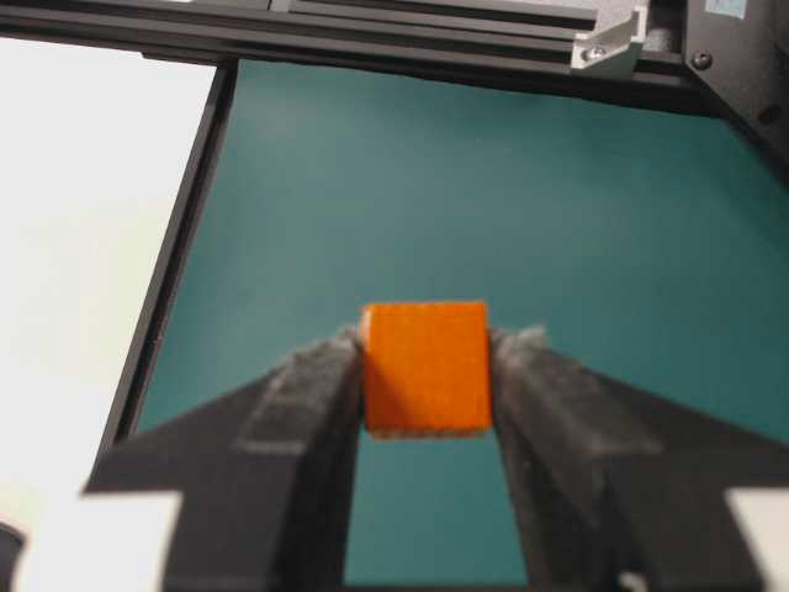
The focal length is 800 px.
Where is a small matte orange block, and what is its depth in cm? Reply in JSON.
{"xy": [425, 348], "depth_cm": 13.9}
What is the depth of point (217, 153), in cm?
38.2
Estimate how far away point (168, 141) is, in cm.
38.2
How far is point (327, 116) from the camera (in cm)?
37.9
